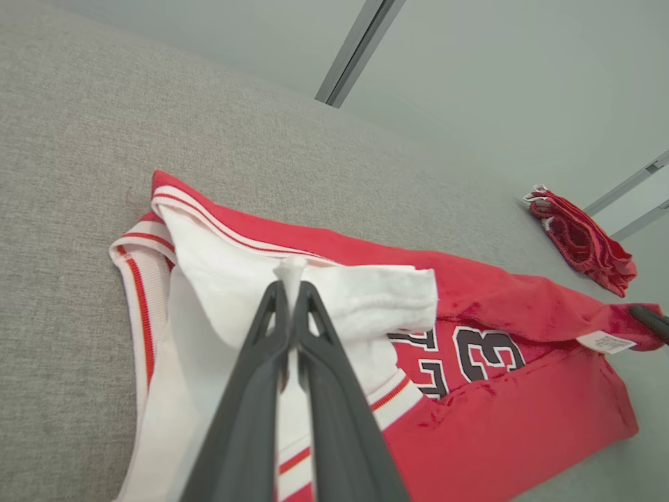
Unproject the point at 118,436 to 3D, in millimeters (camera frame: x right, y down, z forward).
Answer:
(-84, 73, 127)

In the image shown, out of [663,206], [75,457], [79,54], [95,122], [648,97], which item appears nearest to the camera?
[75,457]

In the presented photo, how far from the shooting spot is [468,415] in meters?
0.22

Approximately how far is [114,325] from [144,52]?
0.875 feet

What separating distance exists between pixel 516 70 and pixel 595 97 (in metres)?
0.24

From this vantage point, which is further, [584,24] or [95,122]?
[584,24]

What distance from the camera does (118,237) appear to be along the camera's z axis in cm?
16.7

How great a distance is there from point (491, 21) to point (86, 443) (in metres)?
0.81

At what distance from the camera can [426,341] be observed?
237mm

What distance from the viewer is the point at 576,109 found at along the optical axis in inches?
32.88

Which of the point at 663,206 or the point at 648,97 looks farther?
the point at 663,206

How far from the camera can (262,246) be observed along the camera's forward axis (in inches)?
7.61

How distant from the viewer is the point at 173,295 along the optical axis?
0.15 m

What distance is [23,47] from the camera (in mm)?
216

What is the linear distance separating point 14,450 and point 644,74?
3.758 ft

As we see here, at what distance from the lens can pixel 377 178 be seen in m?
0.34

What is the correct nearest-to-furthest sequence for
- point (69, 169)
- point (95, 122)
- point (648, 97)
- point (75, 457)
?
point (75, 457), point (69, 169), point (95, 122), point (648, 97)

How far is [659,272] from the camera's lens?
977 millimetres

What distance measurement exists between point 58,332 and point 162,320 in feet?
0.14

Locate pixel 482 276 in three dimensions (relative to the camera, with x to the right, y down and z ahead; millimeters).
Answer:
(113, 20, 280)

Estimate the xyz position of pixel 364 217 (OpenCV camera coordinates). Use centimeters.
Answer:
(2.4, -2.8, 28.7)

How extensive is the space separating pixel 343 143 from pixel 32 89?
0.850 ft

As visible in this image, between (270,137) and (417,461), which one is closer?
(417,461)
